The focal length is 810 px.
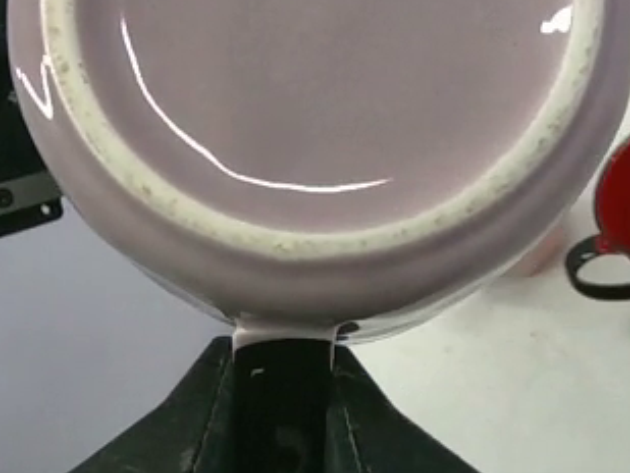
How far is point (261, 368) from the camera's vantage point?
11.2cm

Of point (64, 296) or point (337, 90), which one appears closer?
point (337, 90)

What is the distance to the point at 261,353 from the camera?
0.366 ft

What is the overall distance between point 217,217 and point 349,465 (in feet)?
0.105

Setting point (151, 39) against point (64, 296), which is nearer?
point (151, 39)

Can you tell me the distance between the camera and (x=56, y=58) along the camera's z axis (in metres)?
0.098

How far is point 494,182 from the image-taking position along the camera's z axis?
0.098 meters

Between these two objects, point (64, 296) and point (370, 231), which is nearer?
point (370, 231)

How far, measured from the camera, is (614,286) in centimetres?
46.0

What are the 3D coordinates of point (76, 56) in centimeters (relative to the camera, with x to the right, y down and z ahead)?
(-2.9, -2.2, 9.8)

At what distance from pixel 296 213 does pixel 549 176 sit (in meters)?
0.032

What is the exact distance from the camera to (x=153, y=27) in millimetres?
101

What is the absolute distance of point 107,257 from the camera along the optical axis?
0.730 meters

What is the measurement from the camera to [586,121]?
3.99 inches

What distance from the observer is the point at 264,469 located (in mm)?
112

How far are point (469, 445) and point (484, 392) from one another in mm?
37

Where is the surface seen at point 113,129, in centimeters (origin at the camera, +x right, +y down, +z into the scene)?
(-2.4, -1.3, 9.6)

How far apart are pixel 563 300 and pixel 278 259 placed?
0.469 metres

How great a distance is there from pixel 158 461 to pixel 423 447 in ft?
0.099

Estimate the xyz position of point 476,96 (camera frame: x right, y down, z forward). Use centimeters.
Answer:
(2.0, -1.7, 9.9)

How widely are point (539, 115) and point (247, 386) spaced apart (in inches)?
2.09
